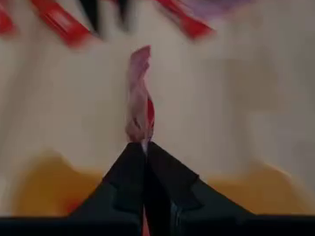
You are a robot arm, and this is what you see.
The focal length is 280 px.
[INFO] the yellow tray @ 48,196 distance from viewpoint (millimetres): 217
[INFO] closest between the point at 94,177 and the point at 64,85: point at 94,177
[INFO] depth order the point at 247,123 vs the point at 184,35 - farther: point at 184,35
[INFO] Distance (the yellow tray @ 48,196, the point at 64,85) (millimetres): 146
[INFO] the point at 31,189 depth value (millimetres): 195
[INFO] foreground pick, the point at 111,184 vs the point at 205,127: point at 111,184
